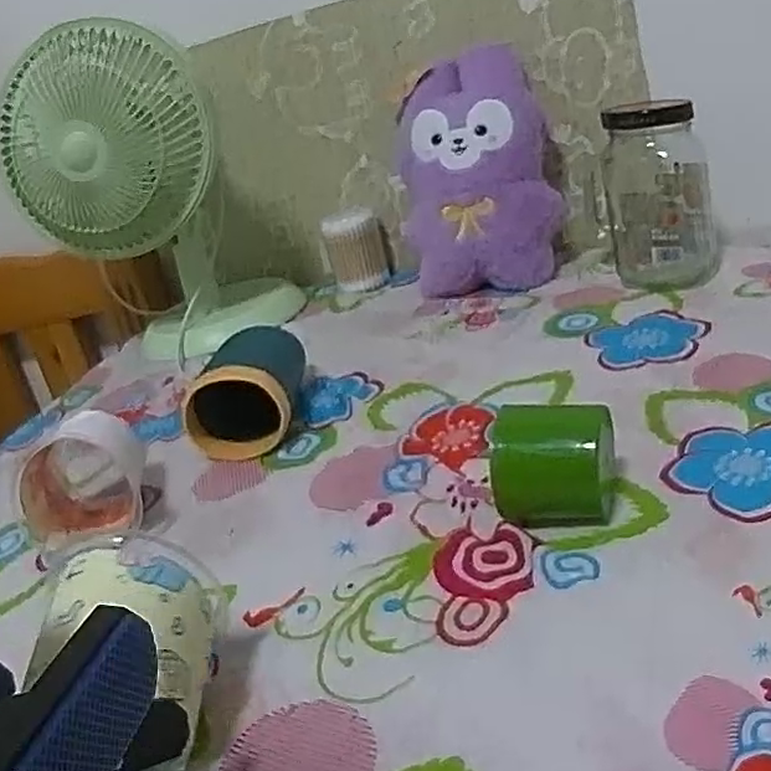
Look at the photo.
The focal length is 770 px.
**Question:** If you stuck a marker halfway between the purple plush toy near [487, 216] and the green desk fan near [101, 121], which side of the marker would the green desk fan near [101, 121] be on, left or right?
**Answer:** Left.

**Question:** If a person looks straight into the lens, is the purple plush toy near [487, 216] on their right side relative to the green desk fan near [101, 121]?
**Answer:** No.

